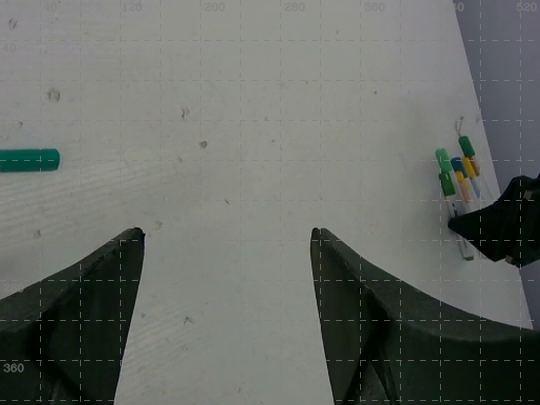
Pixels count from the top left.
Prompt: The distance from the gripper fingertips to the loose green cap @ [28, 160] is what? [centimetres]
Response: 14.2

